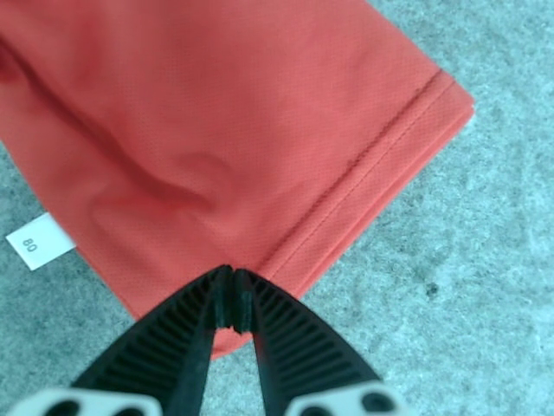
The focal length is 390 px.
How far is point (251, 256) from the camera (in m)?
0.153
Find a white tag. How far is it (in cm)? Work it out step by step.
Position in the image: (41, 240)
Endpoints: (19, 254), (62, 228)
Apparent size = sqrt((62 - 19)^2 + (254 - 228)^2) = 50 px
Actual size ≈ 2.1 cm
Depth = focal length * actual size / apparent size = 390 * 2.1 / 50 = 16.4 cm
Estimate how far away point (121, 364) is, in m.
0.084
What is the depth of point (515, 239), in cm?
17.1
